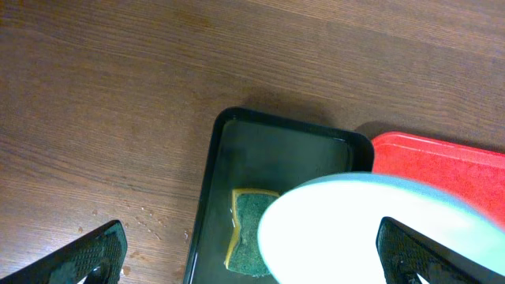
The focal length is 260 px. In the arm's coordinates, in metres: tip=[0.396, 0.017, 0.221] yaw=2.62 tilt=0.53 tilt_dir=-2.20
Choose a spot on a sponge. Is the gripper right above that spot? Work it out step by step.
Sponge: pixel (251, 200)
Going straight down, the gripper lands at: (240, 182)
Gap right in the image ≈ 0.012 m
Gap up in the image ≈ -0.019 m
Image right, in the arm's axes = (cos(yaw), sin(yaw)) = (cos(2.62), sin(2.62)) = (-0.867, 0.498)
Image up, in the arm's axes = (-sin(yaw), cos(yaw)) = (-0.498, -0.867)
Move = gap right × image right + gap up × image up = 0.012 × (-0.867, 0.498) + (-0.019) × (-0.498, -0.867) = (-0.001, 0.022) m
Goal = tip + move = (0.396, 0.017) + (-0.001, 0.022) = (0.395, 0.039) m
Distance to move = √((-0.001)² + 0.022²) = 0.022 m
Lined up (within 0.02 m)? 0.022 ≥ 0.02, so no
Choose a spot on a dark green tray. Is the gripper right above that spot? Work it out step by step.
Dark green tray: pixel (272, 152)
Going straight down, the gripper lands at: (240, 182)
Gap right in the image ≈ 0.039 m
Gap up in the image ≈ 0.039 m
Image right, in the arm's axes = (cos(yaw), sin(yaw)) = (cos(2.62), sin(2.62)) = (-0.867, 0.498)
Image up, in the arm's axes = (-sin(yaw), cos(yaw)) = (-0.498, -0.867)
Move = gap right × image right + gap up × image up = 0.039 × (-0.867, 0.498) + 0.039 × (-0.498, -0.867) = (-0.053, -0.014) m
Goal = tip + move = (0.396, 0.017) + (-0.053, -0.014) = (0.343, 0.003) m
Distance to move = √((-0.053)² + (-0.014)²) = 0.055 m
Lined up (within 0.02 m)? 0.055 ≥ 0.02, so no
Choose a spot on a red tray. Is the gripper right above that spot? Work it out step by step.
Red tray: pixel (461, 169)
Going straight down, the gripper lands at: (240, 182)
Gap right in the image ≈ 0.301 m
Gap up in the image ≈ 0.020 m
Image right, in the arm's axes = (cos(yaw), sin(yaw)) = (cos(2.62), sin(2.62)) = (-0.867, 0.498)
Image up, in the arm's axes = (-sin(yaw), cos(yaw)) = (-0.498, -0.867)
Move = gap right × image right + gap up × image up = 0.301 × (-0.867, 0.498) + 0.020 × (-0.498, -0.867) = (-0.271, 0.133) m
Goal = tip + move = (0.396, 0.017) + (-0.271, 0.133) = (0.125, 0.150) m
Distance to move = √((-0.271)² + 0.133²) = 0.302 m
Lined up (within 0.02 m)? 0.302 ≥ 0.02, so no
